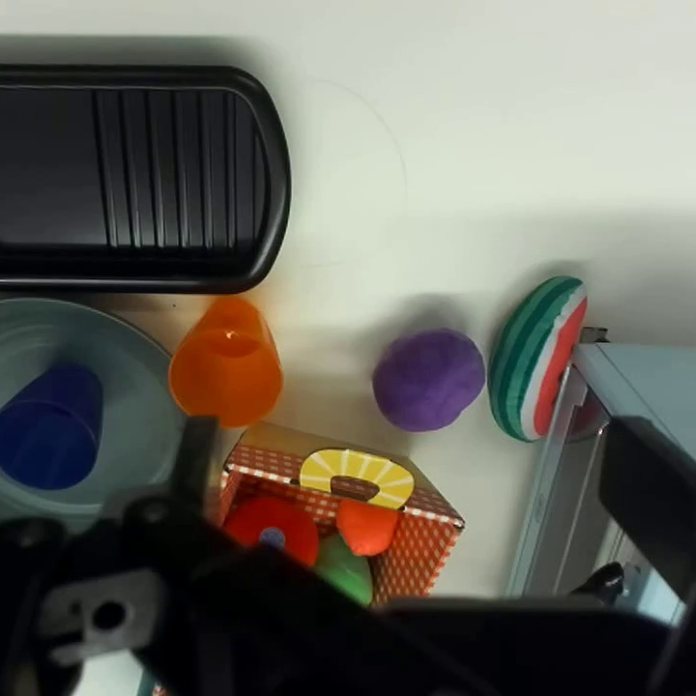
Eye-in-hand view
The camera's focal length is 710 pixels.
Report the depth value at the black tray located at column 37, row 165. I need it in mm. About 497 mm
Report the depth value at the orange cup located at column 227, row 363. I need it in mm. About 549 mm
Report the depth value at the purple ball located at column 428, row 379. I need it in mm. About 498 mm
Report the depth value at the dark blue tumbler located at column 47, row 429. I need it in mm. About 489 mm
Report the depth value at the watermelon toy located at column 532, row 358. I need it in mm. About 501 mm
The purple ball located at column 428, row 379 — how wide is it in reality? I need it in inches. About 3.3 in
